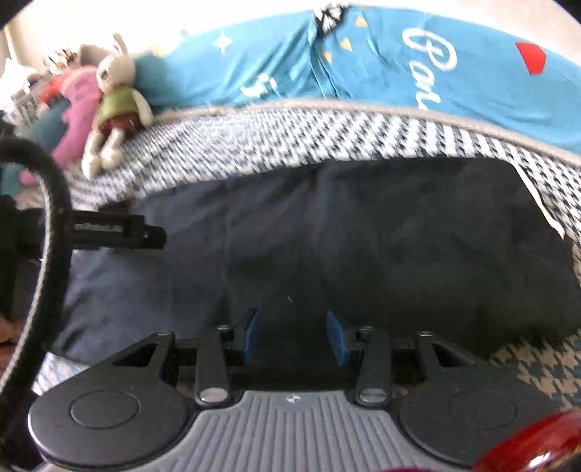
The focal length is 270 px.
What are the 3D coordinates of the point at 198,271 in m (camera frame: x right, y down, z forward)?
(-0.075, 0.017, 0.205)

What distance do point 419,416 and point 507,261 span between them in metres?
0.19

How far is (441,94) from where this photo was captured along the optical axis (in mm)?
300

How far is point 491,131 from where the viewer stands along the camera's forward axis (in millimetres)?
280

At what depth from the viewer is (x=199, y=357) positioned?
71 mm

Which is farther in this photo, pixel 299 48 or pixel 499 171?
pixel 299 48

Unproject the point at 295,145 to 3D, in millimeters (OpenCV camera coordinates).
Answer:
(2, -125, 308)

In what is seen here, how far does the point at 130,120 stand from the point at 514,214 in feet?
2.02

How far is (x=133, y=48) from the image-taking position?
478 mm

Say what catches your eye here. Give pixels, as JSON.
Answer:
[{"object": "white label", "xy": [537, 203]}, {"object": "black cable", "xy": [55, 218]}]

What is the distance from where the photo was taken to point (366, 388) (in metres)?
0.06

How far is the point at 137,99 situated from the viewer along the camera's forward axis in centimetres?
43.7

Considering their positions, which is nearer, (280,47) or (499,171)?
(499,171)

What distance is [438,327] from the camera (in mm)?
151

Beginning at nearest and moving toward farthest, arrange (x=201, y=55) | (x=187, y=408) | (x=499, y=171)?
(x=187, y=408)
(x=499, y=171)
(x=201, y=55)

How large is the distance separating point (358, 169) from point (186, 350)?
0.719ft

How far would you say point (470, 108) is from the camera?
0.29 meters

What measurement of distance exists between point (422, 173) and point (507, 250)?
10.7 centimetres
